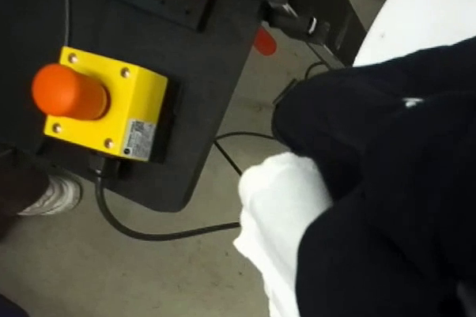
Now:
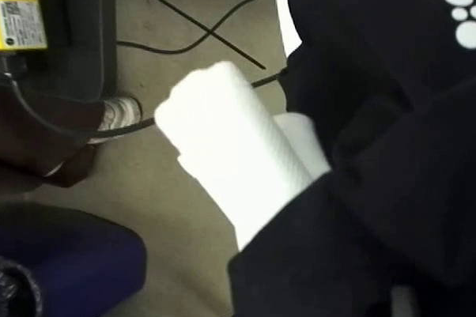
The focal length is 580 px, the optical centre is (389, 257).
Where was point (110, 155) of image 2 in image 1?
[29, 229]
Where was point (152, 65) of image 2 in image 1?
hidden
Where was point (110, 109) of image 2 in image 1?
[51, 187]
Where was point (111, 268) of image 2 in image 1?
out of view
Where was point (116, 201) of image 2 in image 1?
[17, 277]
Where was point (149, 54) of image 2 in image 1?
hidden
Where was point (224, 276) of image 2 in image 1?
out of view
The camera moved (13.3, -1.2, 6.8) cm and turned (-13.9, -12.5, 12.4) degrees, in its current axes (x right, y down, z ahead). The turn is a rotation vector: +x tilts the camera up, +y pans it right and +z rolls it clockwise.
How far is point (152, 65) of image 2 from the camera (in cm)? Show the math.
In image 1: hidden, so can't triangulate
Depth ≈ 146.8 cm
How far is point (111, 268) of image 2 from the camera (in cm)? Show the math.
In image 1: out of view, so can't triangulate
Depth ≈ 153.3 cm
